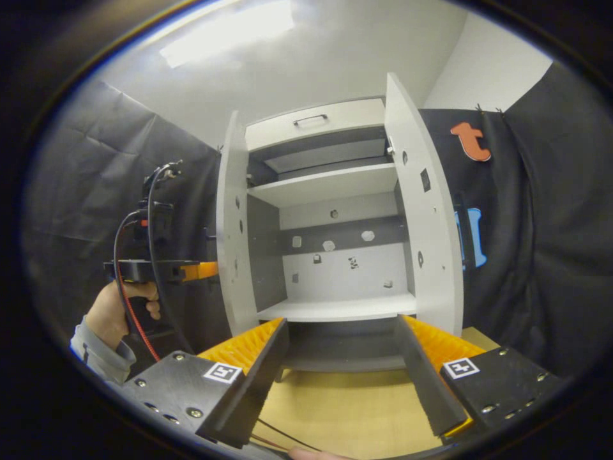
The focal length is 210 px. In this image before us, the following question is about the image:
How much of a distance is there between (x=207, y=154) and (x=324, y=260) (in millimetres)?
1019

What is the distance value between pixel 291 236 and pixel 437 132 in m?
0.96

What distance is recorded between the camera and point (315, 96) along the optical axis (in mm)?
1916

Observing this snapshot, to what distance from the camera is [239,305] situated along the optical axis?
0.44m

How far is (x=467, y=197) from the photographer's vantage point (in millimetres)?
731

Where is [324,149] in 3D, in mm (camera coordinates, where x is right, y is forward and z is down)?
(57, 721, -342)

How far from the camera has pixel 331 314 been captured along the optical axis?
56.6 centimetres

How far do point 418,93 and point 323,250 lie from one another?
253.0cm

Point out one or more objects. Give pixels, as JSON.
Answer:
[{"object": "tan floor", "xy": [338, 409]}]

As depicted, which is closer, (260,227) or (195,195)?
(260,227)

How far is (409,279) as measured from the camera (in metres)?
0.68

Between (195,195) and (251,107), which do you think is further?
(251,107)

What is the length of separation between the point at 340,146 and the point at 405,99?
1.423 ft

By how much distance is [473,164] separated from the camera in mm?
724

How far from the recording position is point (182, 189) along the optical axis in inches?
35.85

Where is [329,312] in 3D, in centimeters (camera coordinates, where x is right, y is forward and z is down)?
(6.4, 59.2, 29.2)

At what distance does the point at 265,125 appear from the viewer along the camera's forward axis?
2.209ft
